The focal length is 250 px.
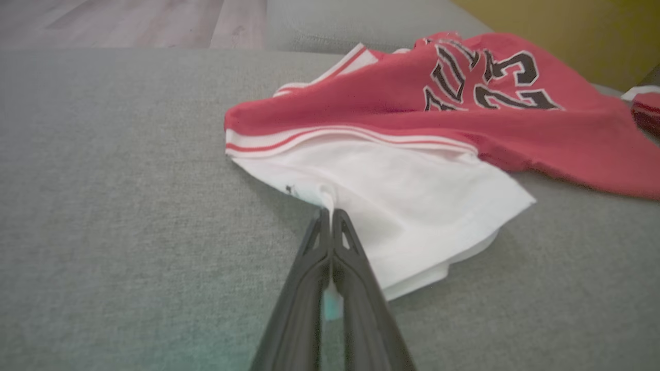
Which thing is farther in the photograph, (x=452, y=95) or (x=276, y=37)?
(x=276, y=37)

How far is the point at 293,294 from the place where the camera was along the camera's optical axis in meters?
0.065

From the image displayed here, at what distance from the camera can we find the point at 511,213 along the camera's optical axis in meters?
0.119

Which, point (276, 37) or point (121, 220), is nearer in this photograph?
point (121, 220)

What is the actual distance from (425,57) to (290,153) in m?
0.125

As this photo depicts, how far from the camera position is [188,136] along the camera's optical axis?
15.8cm

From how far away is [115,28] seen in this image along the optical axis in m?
1.082

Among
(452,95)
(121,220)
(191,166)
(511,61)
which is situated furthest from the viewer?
(511,61)

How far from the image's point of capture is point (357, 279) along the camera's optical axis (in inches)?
2.81

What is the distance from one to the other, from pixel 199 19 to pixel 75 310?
1618 mm

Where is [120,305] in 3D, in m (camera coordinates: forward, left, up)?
(0.095, 0.082, -0.043)

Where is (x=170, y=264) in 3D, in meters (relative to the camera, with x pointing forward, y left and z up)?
(0.108, 0.069, -0.029)

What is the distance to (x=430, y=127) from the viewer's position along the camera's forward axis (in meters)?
0.171

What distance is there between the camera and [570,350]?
0.109 metres

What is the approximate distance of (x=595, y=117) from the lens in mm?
189

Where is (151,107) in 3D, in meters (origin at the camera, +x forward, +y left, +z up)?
(0.174, 0.126, 0.063)

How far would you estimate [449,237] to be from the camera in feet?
0.400

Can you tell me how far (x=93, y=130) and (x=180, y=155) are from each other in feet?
0.212

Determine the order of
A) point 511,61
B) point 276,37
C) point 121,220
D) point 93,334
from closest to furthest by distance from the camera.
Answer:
point 93,334
point 121,220
point 511,61
point 276,37

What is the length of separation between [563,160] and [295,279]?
21.7cm

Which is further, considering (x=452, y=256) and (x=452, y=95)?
(x=452, y=95)

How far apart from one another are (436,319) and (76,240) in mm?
165

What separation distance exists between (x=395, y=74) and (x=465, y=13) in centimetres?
71.5
